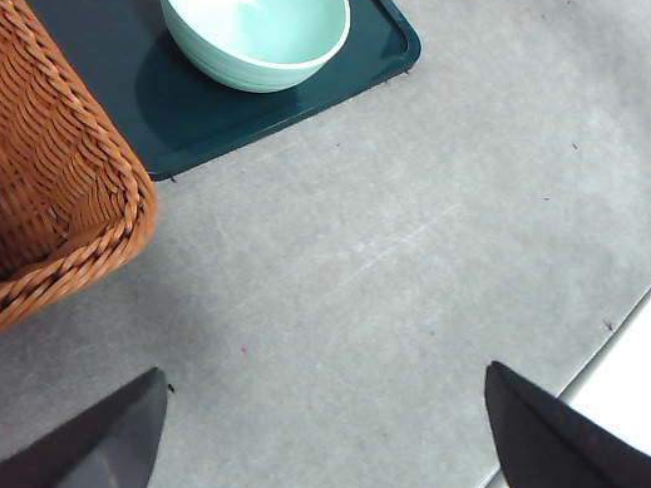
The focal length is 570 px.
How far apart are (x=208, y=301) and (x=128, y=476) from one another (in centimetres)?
22.0

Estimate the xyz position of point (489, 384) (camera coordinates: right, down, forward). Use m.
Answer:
(0.034, 0.029, 0.118)

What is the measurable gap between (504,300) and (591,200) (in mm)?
145

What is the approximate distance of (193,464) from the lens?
0.286m

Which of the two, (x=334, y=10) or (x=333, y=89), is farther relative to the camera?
(x=333, y=89)

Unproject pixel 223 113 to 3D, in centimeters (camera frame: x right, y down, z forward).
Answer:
(-6.6, -8.5, 37.0)

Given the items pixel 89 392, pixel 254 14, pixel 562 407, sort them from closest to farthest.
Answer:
pixel 562 407
pixel 89 392
pixel 254 14

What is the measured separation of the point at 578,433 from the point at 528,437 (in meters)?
0.011

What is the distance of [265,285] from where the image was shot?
1.107ft

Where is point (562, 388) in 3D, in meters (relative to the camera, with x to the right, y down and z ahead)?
(0.162, 0.099, 0.390)

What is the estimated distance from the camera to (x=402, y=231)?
1.281ft

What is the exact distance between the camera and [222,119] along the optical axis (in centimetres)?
36.8

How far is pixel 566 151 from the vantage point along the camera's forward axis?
19.27 inches

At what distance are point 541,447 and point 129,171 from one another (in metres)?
0.222

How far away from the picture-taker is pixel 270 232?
1.156 feet

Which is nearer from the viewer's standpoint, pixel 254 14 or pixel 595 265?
pixel 254 14

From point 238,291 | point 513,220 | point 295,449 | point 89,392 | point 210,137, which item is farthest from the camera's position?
point 513,220

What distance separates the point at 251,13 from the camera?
0.405 metres

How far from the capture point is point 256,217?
35.3 centimetres

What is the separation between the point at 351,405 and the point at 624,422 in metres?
0.208

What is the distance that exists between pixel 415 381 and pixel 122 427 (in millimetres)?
272

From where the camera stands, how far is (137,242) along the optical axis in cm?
25.7

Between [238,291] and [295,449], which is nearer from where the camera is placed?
[295,449]
